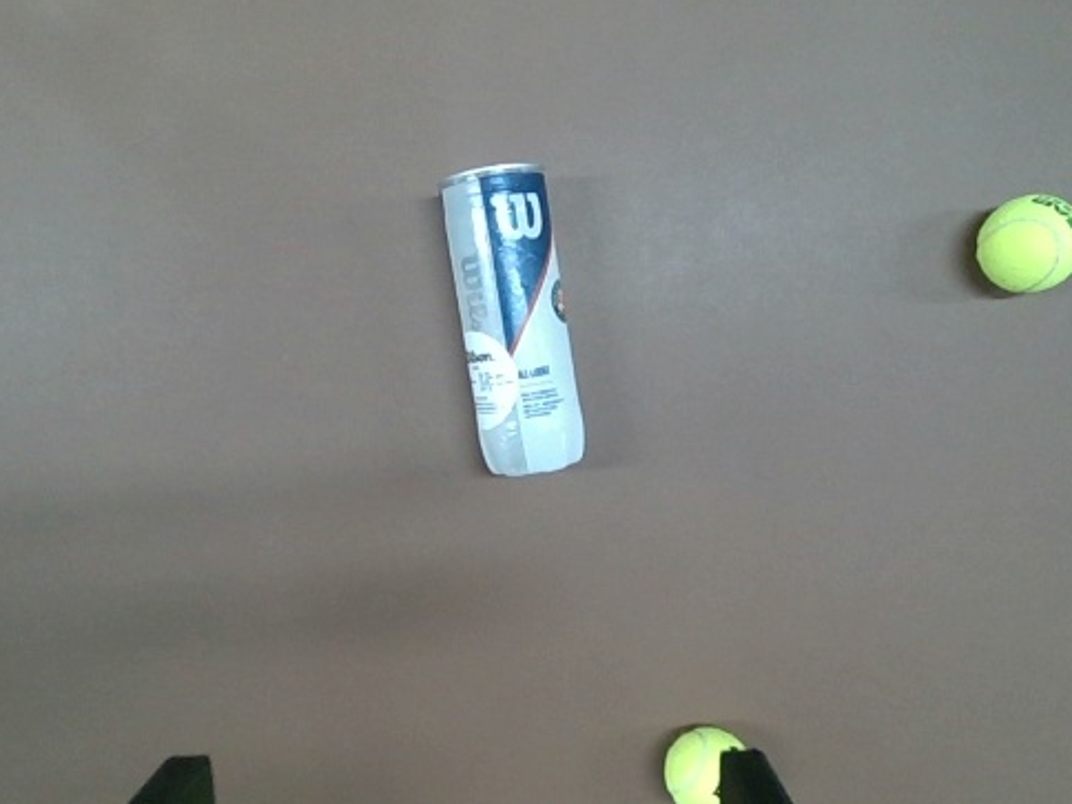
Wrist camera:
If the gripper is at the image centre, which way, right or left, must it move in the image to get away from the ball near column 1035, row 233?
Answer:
left
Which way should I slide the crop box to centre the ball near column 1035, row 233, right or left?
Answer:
right
